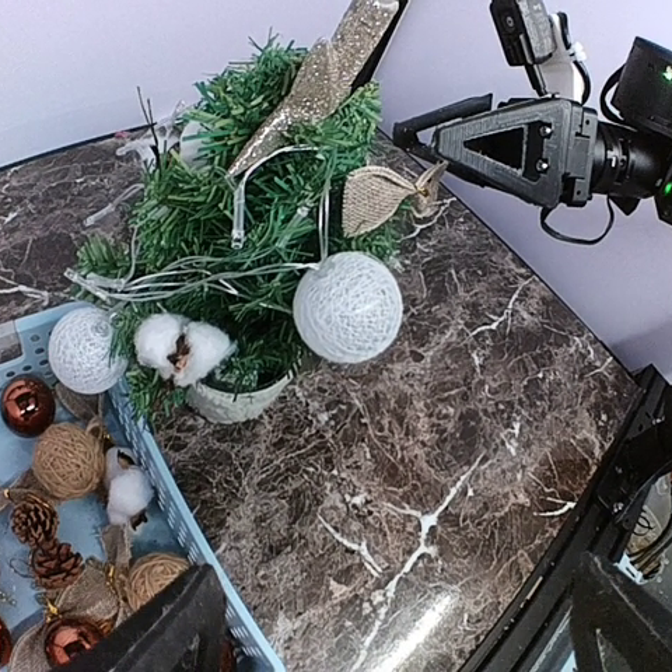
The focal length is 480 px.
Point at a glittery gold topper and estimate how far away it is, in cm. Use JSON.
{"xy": [332, 66], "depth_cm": 16.3}
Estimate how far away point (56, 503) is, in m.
0.279
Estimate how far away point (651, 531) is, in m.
0.492
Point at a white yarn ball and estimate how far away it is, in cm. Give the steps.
Location: (347, 301)
Opposite edges: (330, 256), (365, 360)
Size in the image = sqrt((365 - 330)^2 + (360 - 256)^2) = 110 px
Real size ≈ 4.8 cm
Distance from the camera = focal length * real size / size in the image = 480 * 4.8 / 110 = 20.9 cm
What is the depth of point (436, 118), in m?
0.303
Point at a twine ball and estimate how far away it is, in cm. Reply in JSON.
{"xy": [67, 461], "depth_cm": 26.3}
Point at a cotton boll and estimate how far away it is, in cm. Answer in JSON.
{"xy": [157, 335], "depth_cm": 21.8}
